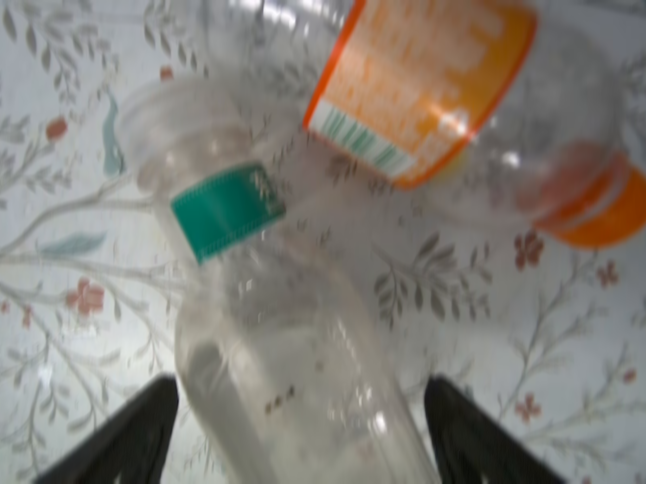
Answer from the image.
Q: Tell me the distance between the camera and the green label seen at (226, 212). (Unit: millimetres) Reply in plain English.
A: 77 mm, roughly.
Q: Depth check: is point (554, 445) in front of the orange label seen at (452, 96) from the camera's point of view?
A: no
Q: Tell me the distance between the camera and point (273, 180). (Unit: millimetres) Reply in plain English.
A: Estimated at 119 mm.
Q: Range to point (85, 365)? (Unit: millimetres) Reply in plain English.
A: 117 mm.
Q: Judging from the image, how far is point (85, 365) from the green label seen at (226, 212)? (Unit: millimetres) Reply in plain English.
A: It's about 109 mm.
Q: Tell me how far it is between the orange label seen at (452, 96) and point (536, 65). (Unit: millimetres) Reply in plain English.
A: Somewhere around 23 mm.
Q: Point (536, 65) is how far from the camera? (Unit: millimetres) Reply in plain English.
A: Approximately 70 mm.
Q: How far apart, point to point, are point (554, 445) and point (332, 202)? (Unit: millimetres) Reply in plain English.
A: They're about 173 mm apart.
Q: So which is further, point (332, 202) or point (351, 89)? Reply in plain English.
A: It would be point (332, 202).
